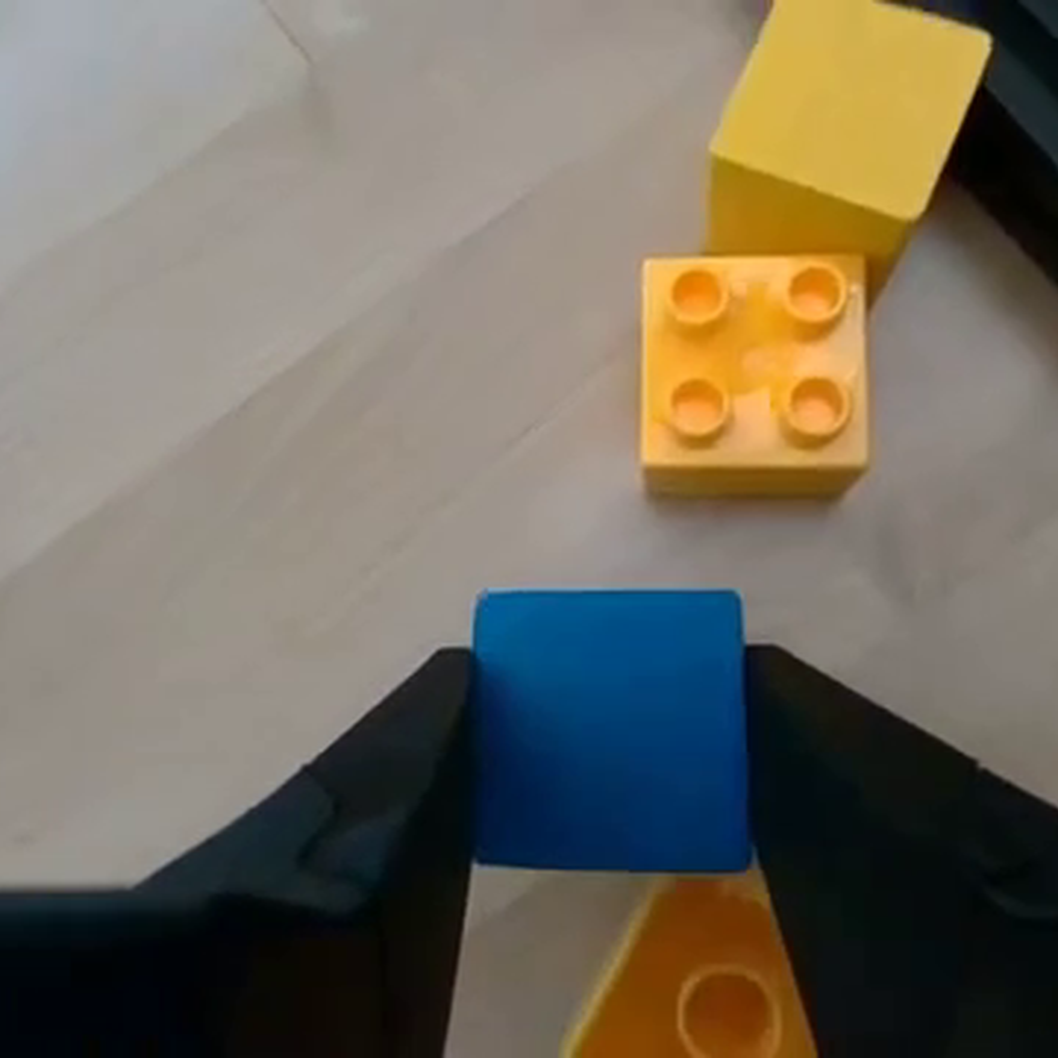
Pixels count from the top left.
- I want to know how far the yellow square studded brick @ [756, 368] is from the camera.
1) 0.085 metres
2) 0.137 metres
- 2
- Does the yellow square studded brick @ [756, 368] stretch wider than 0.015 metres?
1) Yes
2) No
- 1
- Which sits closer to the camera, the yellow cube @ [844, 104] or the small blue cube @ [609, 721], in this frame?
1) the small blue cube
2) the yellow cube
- 1
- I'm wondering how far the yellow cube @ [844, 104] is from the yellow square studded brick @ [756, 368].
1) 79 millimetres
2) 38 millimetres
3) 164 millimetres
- 2
